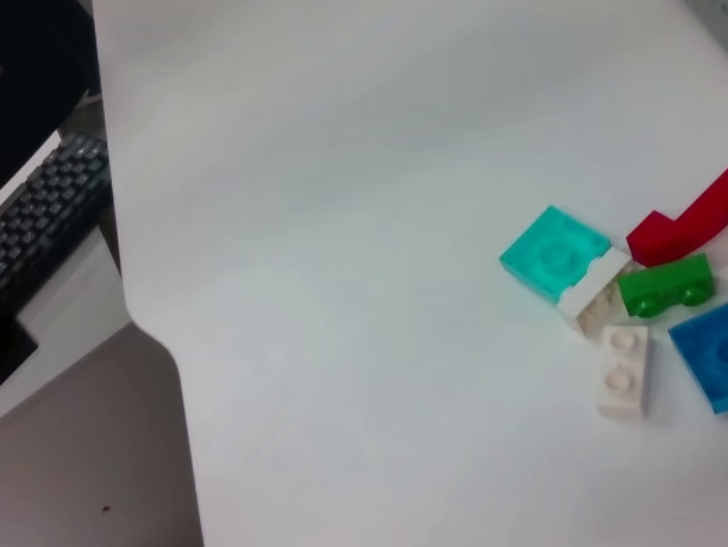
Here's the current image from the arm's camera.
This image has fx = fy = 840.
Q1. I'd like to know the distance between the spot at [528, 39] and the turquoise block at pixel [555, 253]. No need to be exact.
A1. approximately 14 centimeters

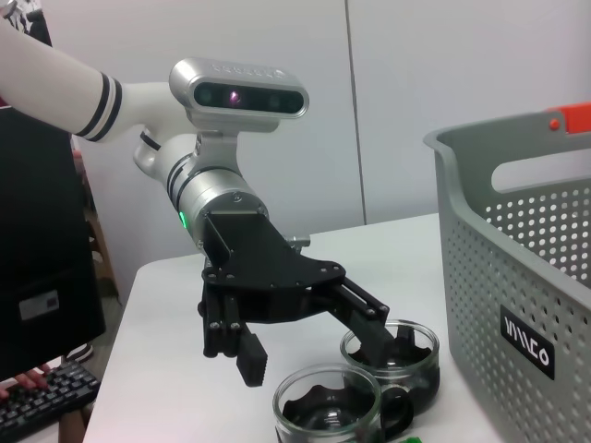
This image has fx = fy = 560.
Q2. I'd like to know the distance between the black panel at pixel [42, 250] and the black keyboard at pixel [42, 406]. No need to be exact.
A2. approximately 24 centimeters

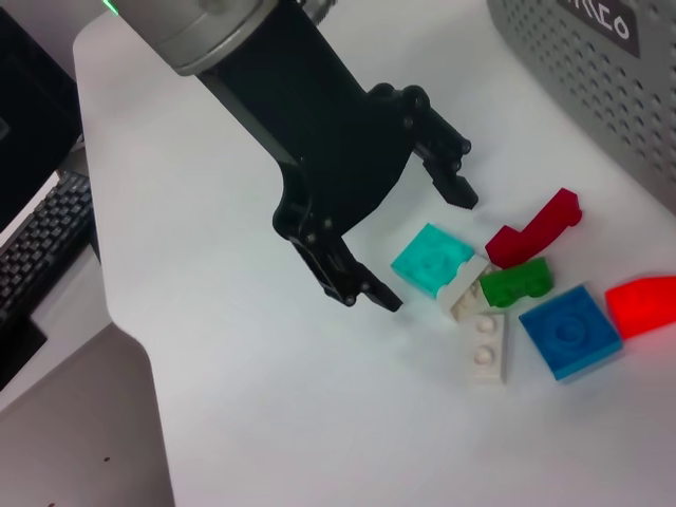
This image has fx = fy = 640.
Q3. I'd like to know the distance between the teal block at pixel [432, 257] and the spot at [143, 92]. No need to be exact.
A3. approximately 35 centimeters

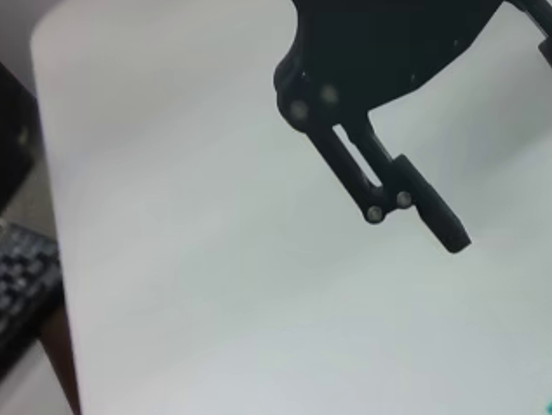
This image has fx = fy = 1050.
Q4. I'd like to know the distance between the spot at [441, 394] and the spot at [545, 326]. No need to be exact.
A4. approximately 5 centimeters

